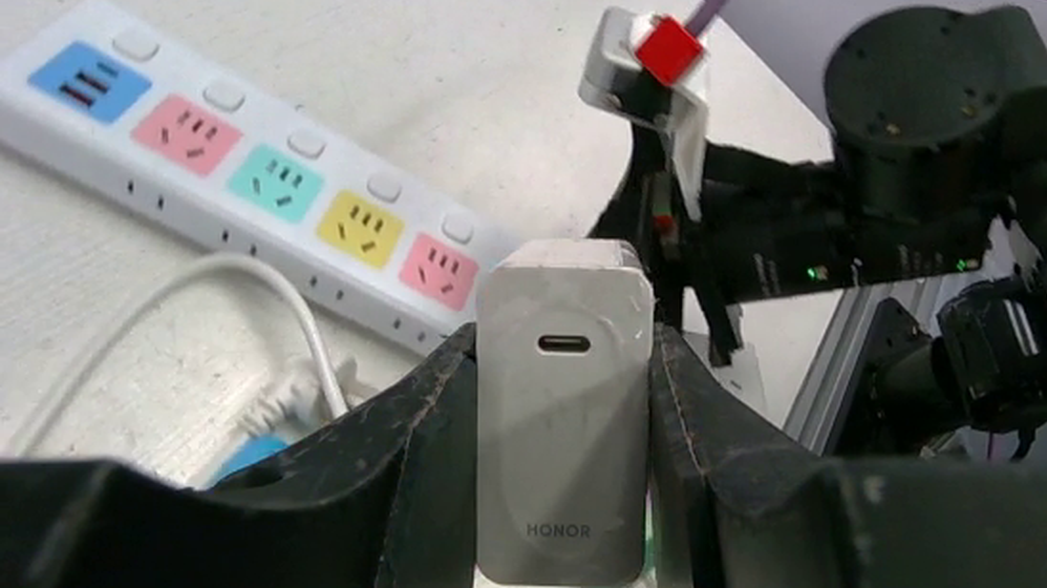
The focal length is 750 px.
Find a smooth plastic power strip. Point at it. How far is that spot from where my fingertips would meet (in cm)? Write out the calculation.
Where the fingertips would meet: pixel (570, 341), depth ≈ 14.9 cm
Smooth plastic power strip: pixel (107, 102), depth ≈ 32.0 cm
Forward = object depth - fingertip depth = 32.0 - 14.9 = 17.1 cm
Right of the fingertips ≈ -20.5 cm
Down from the fingertips ≈ -8.4 cm
Straight-line distance = sqrt(forward^2 + right^2 + down^2) = sqrt(17.1^2 + (-20.5)^2 + (-8.4)^2) = 28.0 cm
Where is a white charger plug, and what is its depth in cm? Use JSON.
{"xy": [566, 306], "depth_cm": 12.2}
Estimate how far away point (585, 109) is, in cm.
53.3
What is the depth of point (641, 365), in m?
0.123
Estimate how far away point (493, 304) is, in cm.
12.2
